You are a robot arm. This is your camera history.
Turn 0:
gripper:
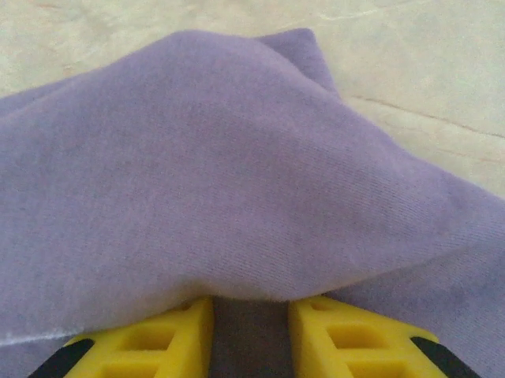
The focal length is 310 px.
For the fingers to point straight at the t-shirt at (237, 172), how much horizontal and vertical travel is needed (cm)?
For a straight-on approach to the t-shirt at (237, 172), shift the end effector 0.4 cm left and 4.1 cm up.
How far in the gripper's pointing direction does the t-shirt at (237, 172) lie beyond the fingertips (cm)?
The axial distance from the jaws to the t-shirt at (237, 172) is 0.7 cm.
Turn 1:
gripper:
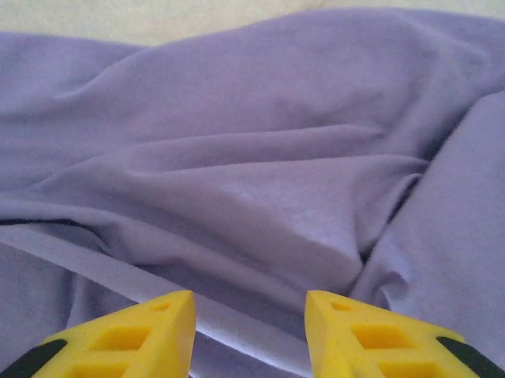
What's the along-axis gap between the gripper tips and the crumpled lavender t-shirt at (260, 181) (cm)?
Only counting the approach direction, the crumpled lavender t-shirt at (260, 181) is forward of the fingertip plane by 8.3 cm.
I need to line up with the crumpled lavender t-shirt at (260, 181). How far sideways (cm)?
The lateral offset of the crumpled lavender t-shirt at (260, 181) from the gripper fingertips is 0.6 cm right.
